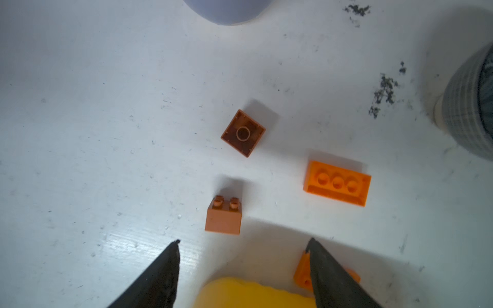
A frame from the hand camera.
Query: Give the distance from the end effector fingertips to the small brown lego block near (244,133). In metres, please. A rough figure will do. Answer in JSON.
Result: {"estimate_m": 0.10}
